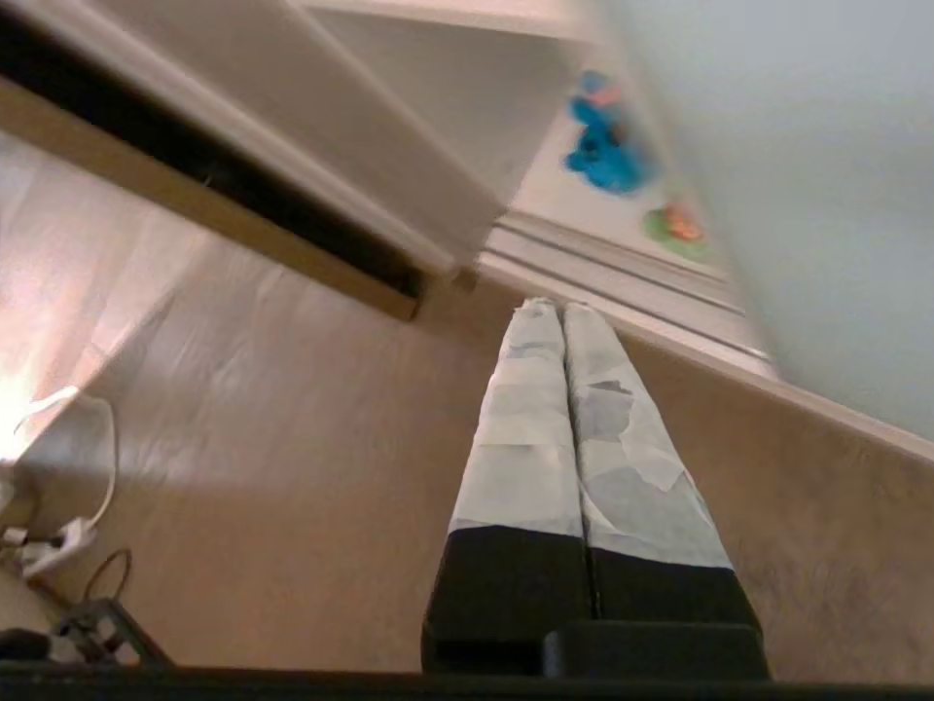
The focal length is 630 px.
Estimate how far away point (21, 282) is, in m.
2.01
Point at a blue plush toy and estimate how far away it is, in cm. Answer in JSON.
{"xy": [601, 159], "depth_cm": 82.5}
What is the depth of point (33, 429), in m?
1.72
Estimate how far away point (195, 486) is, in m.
1.31
